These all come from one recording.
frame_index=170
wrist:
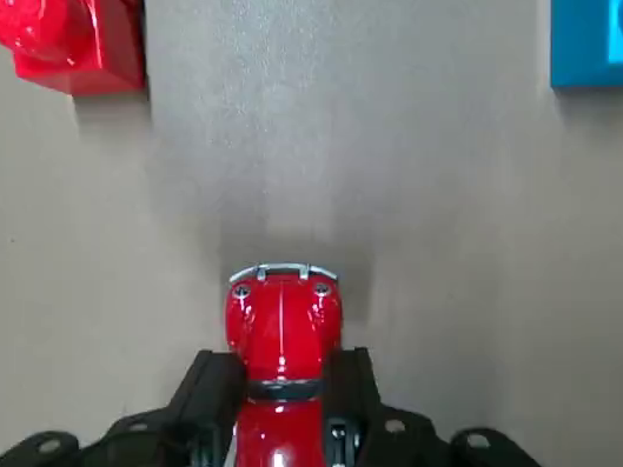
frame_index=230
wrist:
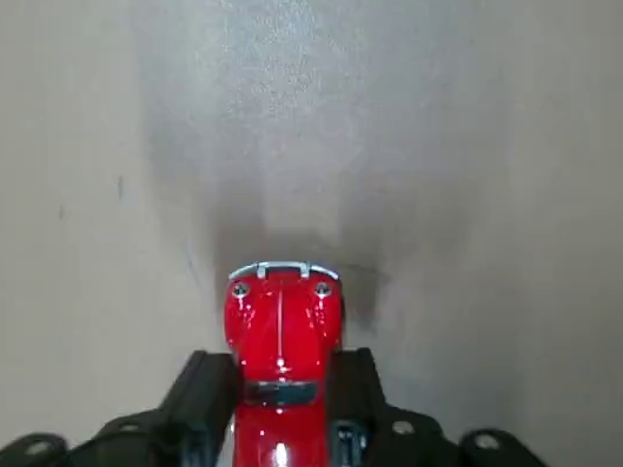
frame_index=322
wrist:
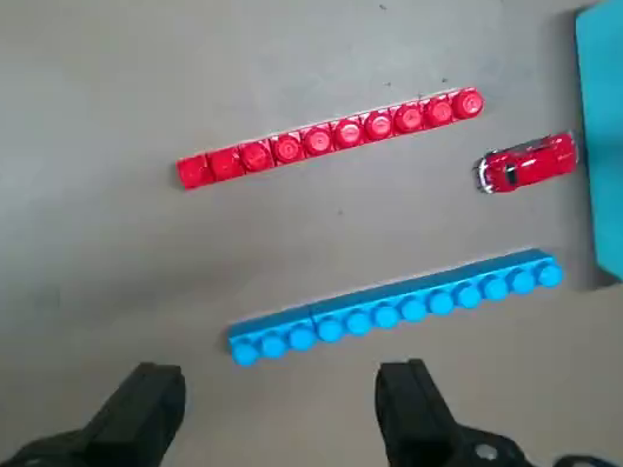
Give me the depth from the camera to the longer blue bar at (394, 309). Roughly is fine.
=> 50 centimetres
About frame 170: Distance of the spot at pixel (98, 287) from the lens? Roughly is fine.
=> 20 centimetres
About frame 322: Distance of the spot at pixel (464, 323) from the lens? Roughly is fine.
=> 57 centimetres
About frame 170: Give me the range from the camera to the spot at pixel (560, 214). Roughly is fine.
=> 19 centimetres
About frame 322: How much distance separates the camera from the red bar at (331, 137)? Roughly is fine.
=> 45 centimetres
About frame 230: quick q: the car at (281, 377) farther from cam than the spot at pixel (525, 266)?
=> No
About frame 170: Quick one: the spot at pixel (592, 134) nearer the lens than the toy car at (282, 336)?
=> No
